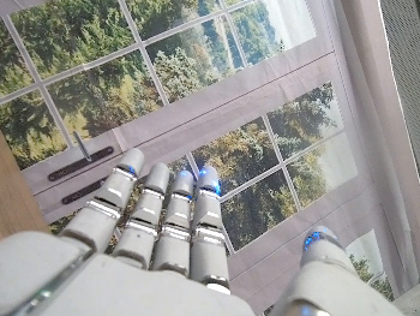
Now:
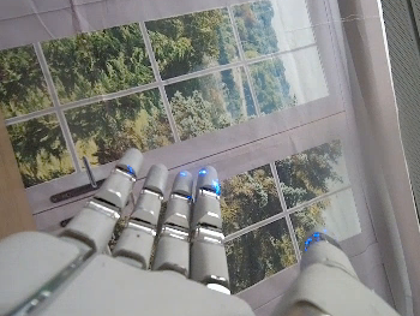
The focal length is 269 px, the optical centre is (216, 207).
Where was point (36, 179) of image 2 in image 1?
[30, 160]
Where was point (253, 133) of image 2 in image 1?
[242, 86]
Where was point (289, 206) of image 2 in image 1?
[285, 157]
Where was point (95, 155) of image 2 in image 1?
[85, 128]
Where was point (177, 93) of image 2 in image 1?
[159, 52]
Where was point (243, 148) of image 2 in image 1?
[233, 103]
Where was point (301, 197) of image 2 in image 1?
[296, 147]
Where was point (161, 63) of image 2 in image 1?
[138, 22]
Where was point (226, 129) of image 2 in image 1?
[214, 85]
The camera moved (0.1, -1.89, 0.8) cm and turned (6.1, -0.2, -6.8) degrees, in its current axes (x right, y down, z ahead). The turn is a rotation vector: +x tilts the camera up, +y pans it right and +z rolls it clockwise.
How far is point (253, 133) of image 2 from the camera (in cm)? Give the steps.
Match in image 1: (242, 86)
Lens distortion: small, but non-square pixels can throw off triangulation
Depth ≈ 60.7 cm
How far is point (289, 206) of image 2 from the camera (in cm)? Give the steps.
Match in image 1: (285, 157)
Lens distortion: small, but non-square pixels can throw off triangulation
Depth ≈ 63.5 cm
